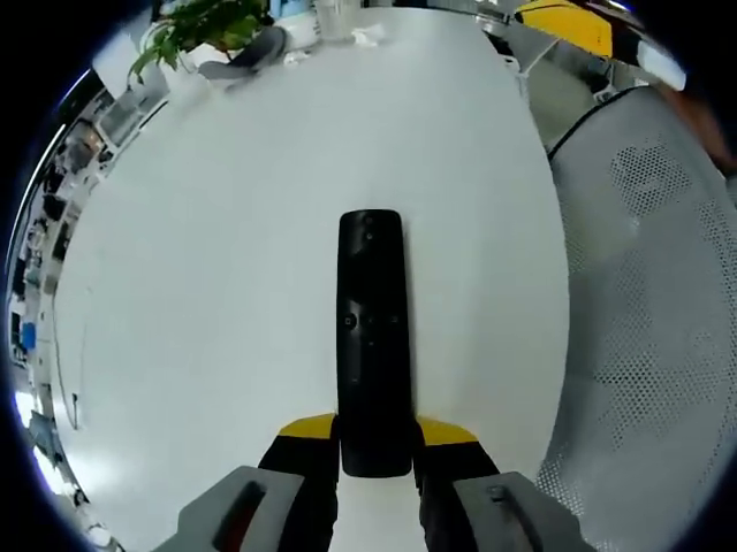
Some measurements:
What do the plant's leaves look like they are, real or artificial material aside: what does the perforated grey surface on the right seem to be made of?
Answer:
Metal or plastic mesh
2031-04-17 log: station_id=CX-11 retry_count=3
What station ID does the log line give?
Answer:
The station ID in the log line is CX-11.
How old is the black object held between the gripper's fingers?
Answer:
Can't tell from the photo
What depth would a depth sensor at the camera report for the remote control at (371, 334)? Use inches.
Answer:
~4.4 inches
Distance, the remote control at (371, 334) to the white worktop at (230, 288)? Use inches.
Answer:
~4.3 inches
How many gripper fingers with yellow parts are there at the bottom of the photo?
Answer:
There are two gripper fingers with yellow parts.
